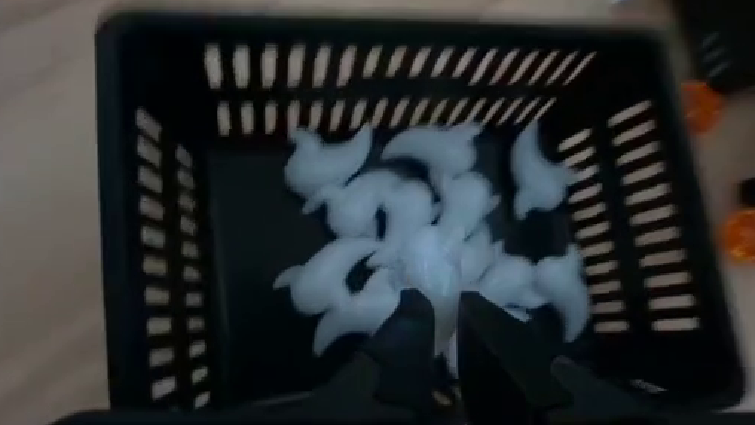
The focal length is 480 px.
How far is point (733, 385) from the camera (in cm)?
13.1
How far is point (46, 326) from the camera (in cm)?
13.6
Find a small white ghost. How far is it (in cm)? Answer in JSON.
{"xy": [541, 176], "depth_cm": 17.3}
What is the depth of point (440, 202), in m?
0.165
